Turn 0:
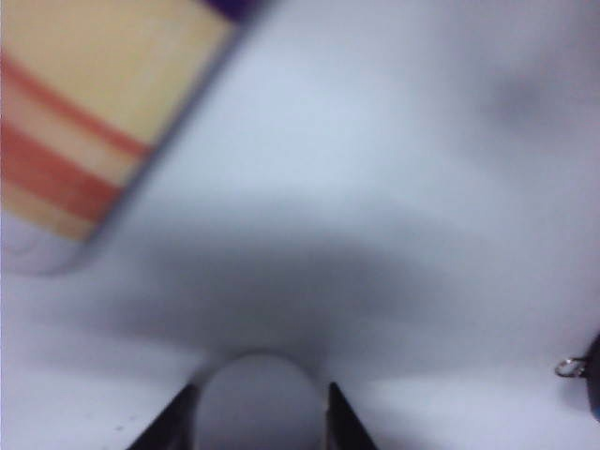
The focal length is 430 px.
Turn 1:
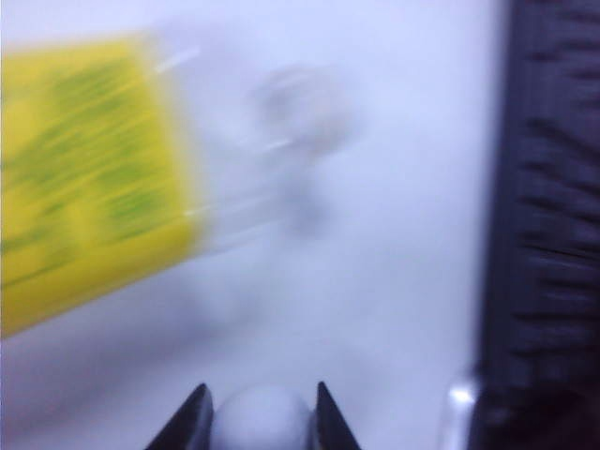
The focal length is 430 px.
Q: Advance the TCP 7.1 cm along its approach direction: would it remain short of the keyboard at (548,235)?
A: Yes.
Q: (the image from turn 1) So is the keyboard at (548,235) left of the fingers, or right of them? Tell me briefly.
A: Right, as far as I can tell.
